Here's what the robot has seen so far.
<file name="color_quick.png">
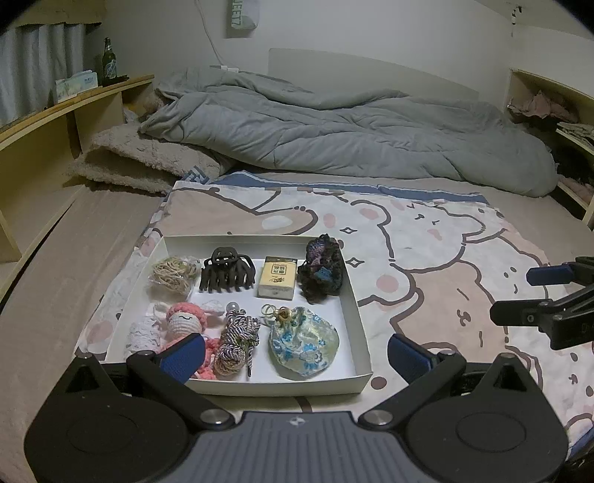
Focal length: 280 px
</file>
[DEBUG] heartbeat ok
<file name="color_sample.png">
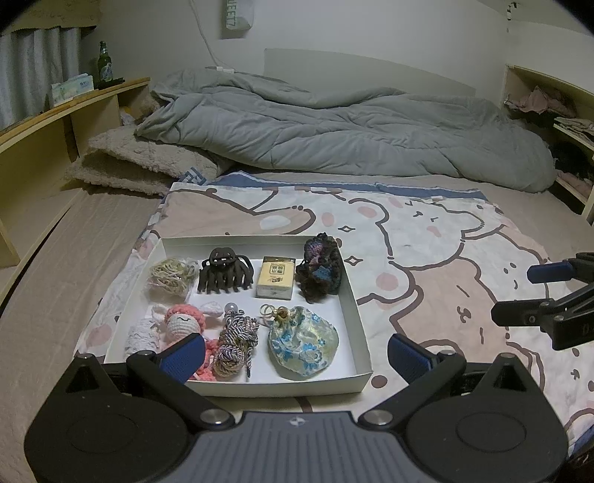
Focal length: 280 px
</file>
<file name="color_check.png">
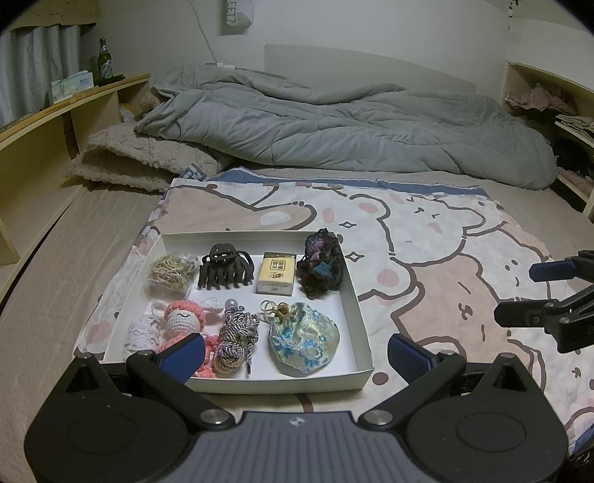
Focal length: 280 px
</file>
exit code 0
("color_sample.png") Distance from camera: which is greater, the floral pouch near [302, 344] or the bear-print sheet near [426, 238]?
the bear-print sheet
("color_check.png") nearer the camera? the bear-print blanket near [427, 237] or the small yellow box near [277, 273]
the small yellow box
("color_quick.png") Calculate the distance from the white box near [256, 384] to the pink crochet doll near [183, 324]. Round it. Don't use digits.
twelve centimetres
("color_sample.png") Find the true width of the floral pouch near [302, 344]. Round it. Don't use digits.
nine centimetres
